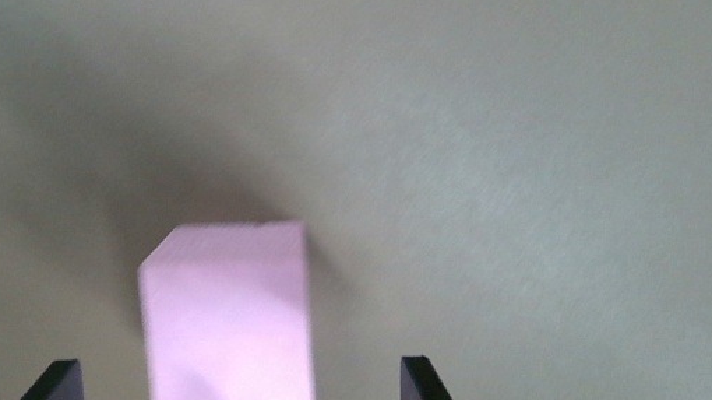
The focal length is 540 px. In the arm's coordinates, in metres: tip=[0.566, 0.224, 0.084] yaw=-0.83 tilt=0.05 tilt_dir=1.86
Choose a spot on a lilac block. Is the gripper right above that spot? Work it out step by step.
Lilac block: pixel (224, 287)
Spot straight below the gripper: (252, 321)
Gap right in the image ≈ -0.010 m
Gap up in the image ≈ 0.012 m
Image right, in the arm's axes = (cos(yaw), sin(yaw)) = (cos(-0.83), sin(-0.83)) = (0.675, -0.738)
Image up, in the arm's axes = (-sin(yaw), cos(yaw)) = (0.738, 0.675)
Move = gap right × image right + gap up × image up = -0.010 × (0.675, -0.738) + 0.012 × (0.738, 0.675) = (0.002, 0.015) m
Goal = tip + move = (0.566, 0.224) + (0.002, 0.015) = (0.568, 0.239) m
Length of the move = √(0.002² + 0.015²) = 0.015 m
Lined up (within 0.02 m)? 0.015 < 0.02, so yes
